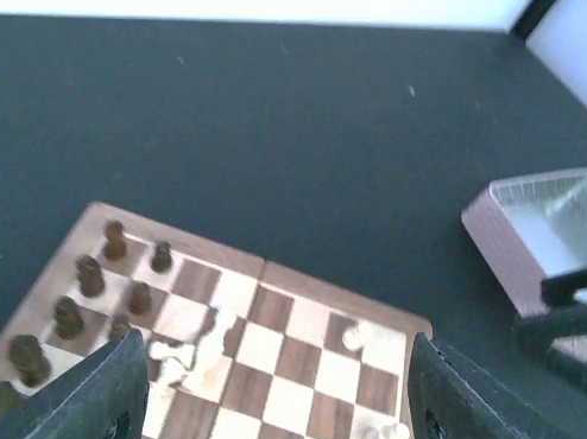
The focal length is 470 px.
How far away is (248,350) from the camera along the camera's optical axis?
0.324 metres

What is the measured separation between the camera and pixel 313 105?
53.9 centimetres

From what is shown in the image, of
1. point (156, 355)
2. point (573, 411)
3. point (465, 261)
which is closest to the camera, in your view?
point (156, 355)

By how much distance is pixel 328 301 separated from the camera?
36.3 centimetres

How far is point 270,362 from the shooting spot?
0.323m

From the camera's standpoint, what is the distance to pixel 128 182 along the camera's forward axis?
0.406 metres

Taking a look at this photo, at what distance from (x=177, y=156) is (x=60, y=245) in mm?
136

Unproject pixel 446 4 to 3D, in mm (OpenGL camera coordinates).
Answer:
(247, 349, -746)

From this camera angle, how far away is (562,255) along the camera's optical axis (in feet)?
1.671

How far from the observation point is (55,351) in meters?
0.289

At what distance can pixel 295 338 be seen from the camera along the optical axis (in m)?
0.338

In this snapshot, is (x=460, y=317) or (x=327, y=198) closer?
(x=460, y=317)

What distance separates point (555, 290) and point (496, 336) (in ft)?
0.610

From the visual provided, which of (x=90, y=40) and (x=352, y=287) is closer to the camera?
(x=352, y=287)

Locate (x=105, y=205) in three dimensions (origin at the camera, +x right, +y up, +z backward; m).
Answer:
(-0.148, 0.011, -0.359)

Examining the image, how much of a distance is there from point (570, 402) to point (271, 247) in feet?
0.931

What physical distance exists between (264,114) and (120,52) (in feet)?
0.575

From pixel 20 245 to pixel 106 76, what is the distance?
0.704 feet

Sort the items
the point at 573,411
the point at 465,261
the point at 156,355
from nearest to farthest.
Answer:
1. the point at 156,355
2. the point at 573,411
3. the point at 465,261

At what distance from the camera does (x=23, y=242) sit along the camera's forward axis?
1.139 ft

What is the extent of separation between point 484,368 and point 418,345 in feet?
1.142

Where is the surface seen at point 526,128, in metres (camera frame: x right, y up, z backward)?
(0.317, 0.124, -0.637)
